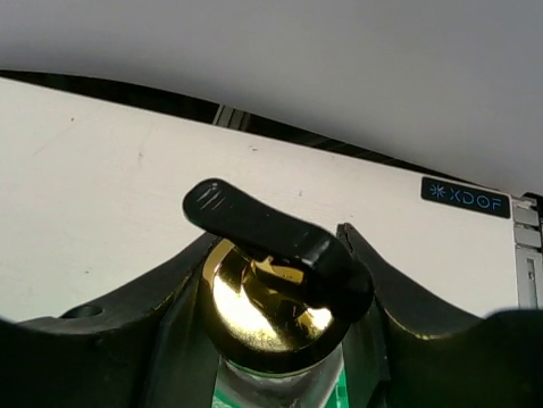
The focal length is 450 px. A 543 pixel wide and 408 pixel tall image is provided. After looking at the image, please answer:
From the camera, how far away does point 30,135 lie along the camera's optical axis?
0.54m

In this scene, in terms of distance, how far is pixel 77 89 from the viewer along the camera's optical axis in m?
0.60

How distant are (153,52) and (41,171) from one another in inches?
7.38

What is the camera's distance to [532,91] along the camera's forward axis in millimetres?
413

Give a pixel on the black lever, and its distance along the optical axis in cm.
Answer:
(272,233), 8.1 cm

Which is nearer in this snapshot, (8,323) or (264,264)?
(8,323)

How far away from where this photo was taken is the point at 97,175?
52.0 cm

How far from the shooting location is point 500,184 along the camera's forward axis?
0.54m

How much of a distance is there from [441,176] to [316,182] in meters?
0.17

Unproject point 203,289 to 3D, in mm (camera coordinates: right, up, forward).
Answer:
(-15, -20, 105)

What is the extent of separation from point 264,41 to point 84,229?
277 mm

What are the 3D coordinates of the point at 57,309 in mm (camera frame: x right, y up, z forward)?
(-205, -101, 445)

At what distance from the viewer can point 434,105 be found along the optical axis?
1.546 ft

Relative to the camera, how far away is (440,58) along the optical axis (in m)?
0.42

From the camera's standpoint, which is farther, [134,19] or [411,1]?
[134,19]

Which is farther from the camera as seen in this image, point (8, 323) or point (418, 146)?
point (418, 146)

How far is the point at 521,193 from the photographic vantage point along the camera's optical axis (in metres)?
0.54
